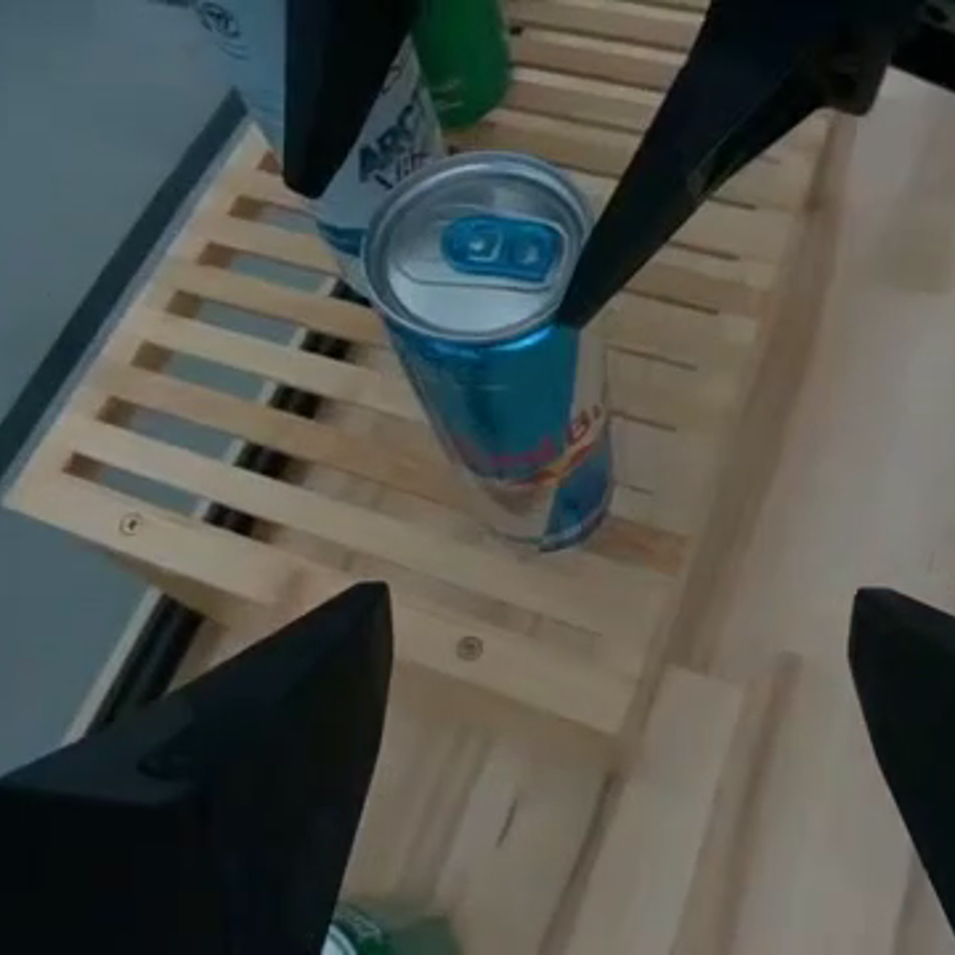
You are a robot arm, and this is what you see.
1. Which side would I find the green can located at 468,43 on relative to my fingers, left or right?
left
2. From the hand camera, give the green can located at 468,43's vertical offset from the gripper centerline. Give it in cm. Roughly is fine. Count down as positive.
-11
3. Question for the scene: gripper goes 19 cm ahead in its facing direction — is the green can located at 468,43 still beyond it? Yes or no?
Yes.
